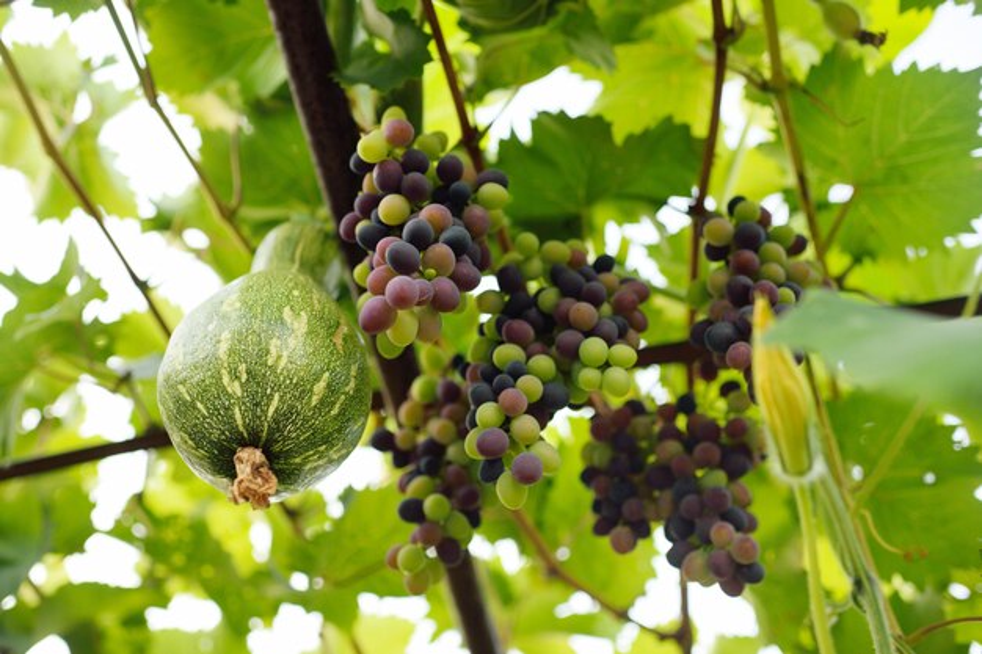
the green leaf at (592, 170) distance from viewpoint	48.4 in
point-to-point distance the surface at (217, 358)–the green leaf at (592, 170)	14.7 in
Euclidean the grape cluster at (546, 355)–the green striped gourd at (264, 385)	7.1 in
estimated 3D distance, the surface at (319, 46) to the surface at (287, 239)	6.0 in
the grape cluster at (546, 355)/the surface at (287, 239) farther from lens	the surface at (287, 239)
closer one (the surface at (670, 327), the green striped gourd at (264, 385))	the green striped gourd at (264, 385)
